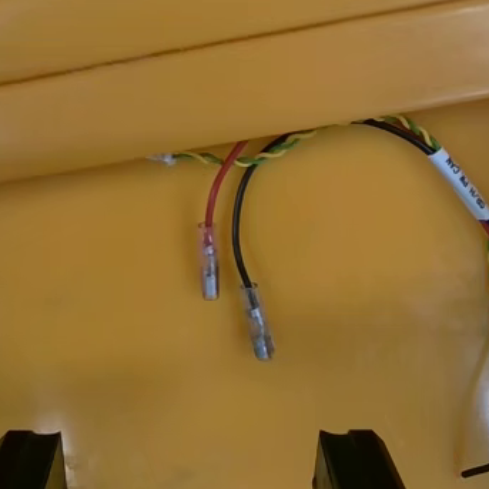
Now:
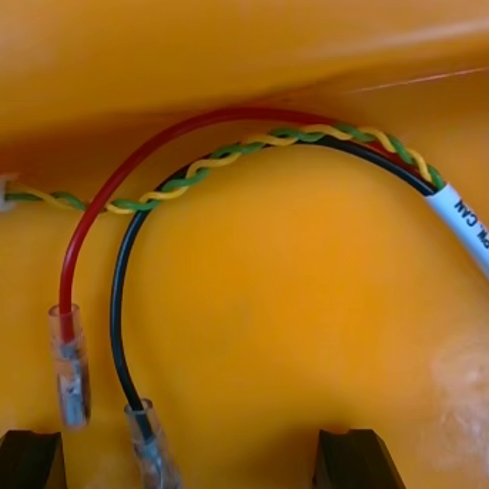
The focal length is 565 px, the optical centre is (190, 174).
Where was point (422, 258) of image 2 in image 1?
[426, 195]
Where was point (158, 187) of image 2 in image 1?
[265, 149]
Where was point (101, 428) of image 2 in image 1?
[223, 302]
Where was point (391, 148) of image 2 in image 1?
[407, 126]
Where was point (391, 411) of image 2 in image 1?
[404, 291]
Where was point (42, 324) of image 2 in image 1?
[188, 238]
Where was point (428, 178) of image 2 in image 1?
[429, 144]
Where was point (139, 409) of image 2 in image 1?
[249, 287]
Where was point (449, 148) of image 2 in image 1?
[444, 127]
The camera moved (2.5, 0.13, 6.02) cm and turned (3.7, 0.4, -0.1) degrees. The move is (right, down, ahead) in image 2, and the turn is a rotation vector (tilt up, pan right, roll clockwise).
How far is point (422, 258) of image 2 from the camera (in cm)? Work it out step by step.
Same point in image 1: (426, 195)
Lens distortion: small
With the camera's turn undone = (426, 195) rotated by (-3.7, -0.4, 0.1) degrees = (422, 232)
Shift in y = 232 - 258 = -26 px
Pixels from centre = 232 - 174 = 58 px
Depth = (focal length × move down - pixels from centre × move ahead) / shift = (565 × 0.13 - 58 × 6.02) / (-26) = (73.45 - 349.16) / (-26) = -275.71 / (-26) = 10.6 cm
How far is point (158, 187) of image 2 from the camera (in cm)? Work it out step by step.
Same point in image 1: (265, 149)
Lens distortion: small
With the camera's turn undone = (265, 149) rotated by (-3.7, -0.4, 0.1) degrees = (261, 186)
Shift in x = 261 - 158 = 103 px
Pixels from centre = 261 - 190 = 71 px
Depth = (focal length × move right - pixels from centre × move ahead) / shift = (565 × 2.5 - 71 × 6.02) / 103 = (1412.5 - 427.42) / 103 = 985.08 / 103 = 9.6 cm
